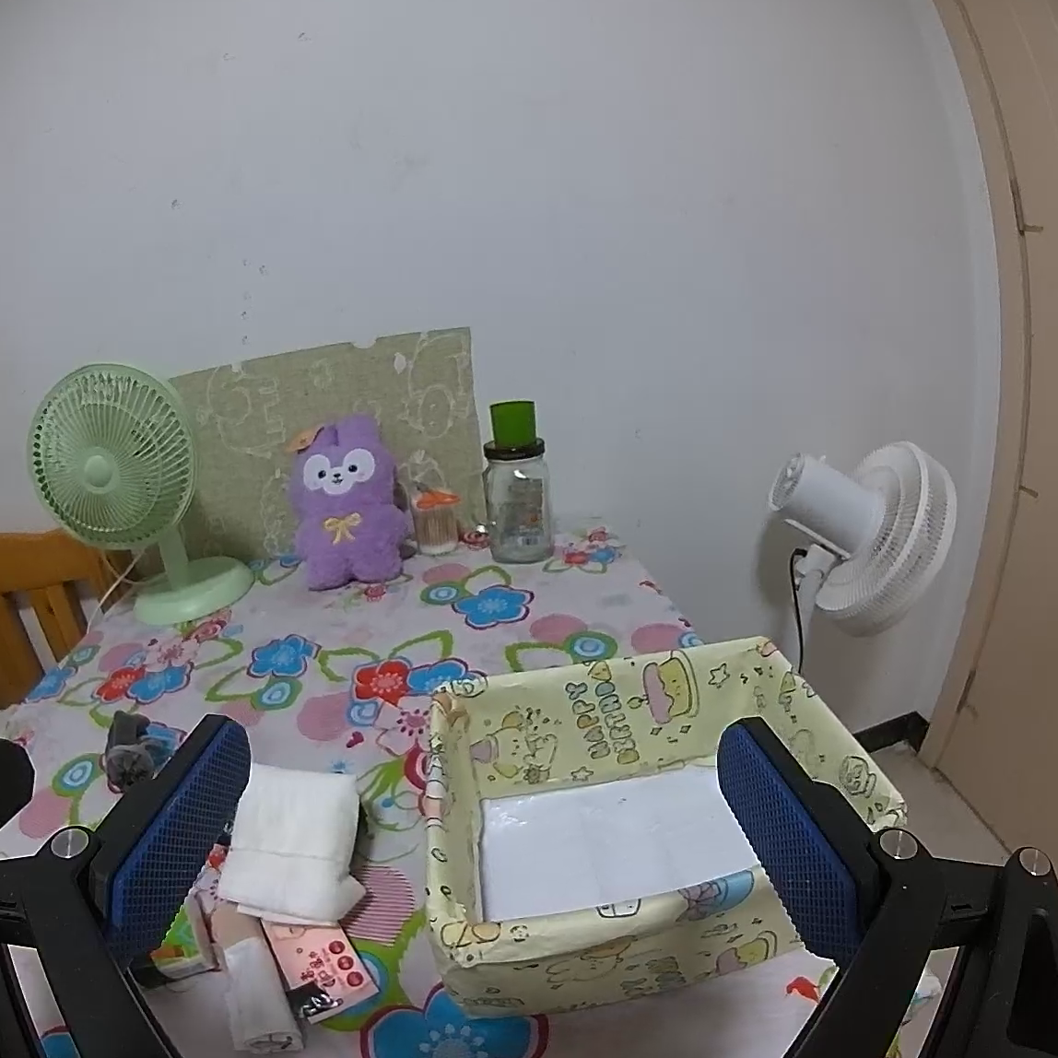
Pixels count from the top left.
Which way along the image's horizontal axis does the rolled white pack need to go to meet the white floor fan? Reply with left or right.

right

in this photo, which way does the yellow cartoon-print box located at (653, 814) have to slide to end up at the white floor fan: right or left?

right

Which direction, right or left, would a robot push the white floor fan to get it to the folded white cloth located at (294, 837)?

left

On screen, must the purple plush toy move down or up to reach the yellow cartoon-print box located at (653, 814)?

down

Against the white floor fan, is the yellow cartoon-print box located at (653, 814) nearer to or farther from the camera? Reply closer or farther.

closer

